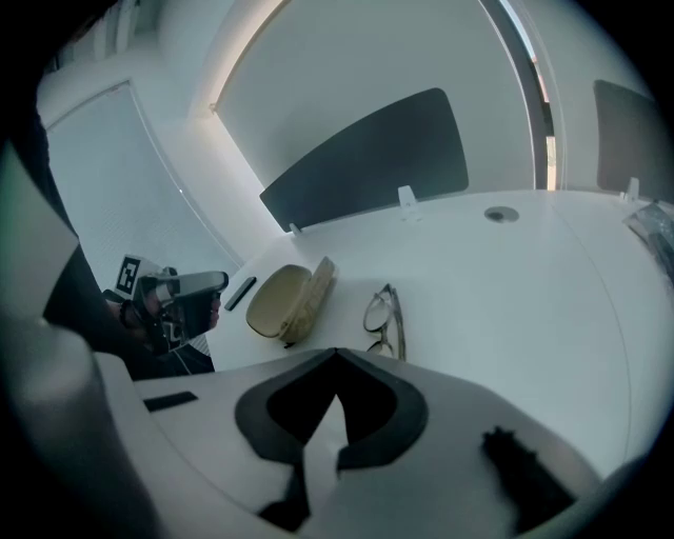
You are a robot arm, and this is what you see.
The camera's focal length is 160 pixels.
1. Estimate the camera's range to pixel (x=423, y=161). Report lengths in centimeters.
Its depth is about 29.8 cm.
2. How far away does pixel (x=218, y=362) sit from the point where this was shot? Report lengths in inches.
11.1 in.
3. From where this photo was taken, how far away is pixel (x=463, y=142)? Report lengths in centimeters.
Somewhere near 24.8 cm.
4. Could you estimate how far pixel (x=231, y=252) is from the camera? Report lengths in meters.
That's 0.838 m.
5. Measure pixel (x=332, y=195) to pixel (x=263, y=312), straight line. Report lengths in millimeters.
422 mm
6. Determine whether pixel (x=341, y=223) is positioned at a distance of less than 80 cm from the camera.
yes
